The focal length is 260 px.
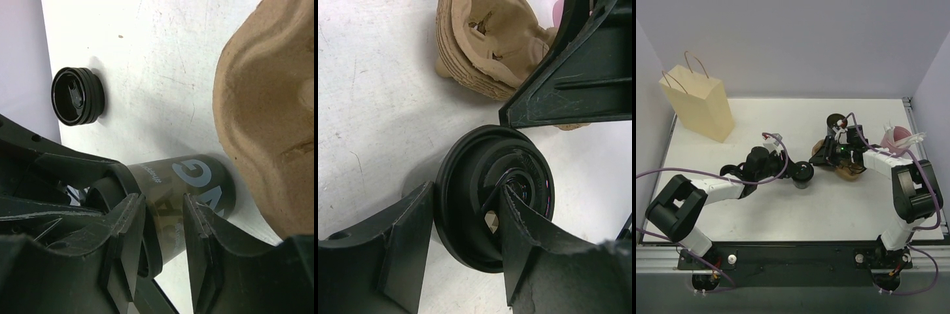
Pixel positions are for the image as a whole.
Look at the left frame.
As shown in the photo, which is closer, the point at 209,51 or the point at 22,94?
the point at 209,51

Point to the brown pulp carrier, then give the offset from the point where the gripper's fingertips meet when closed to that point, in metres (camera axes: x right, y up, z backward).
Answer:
(283, 118), offset (0.060, 0.037, 0.028)

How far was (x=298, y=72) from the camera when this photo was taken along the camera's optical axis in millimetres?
115

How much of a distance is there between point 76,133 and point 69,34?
0.684ft

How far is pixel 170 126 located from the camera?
0.276 metres

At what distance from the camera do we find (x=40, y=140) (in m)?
0.220

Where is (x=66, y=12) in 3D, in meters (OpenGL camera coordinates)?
(-0.164, 0.261, -0.465)

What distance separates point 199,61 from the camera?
8.57 inches

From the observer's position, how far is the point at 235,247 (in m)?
0.069

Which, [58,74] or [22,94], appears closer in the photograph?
[58,74]

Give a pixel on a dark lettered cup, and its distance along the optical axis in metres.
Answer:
(208,186), 0.197 metres

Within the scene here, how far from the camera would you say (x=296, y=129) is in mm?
117

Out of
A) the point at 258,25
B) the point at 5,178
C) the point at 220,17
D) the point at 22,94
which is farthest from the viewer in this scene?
the point at 22,94

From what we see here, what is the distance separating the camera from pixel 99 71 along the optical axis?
402mm

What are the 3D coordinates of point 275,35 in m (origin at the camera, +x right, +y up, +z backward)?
(0.044, 0.045, -0.092)

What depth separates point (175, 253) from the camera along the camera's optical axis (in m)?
0.180

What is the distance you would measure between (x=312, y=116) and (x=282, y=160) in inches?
1.34

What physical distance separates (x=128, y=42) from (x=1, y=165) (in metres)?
0.196

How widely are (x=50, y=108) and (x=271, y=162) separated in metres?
0.726
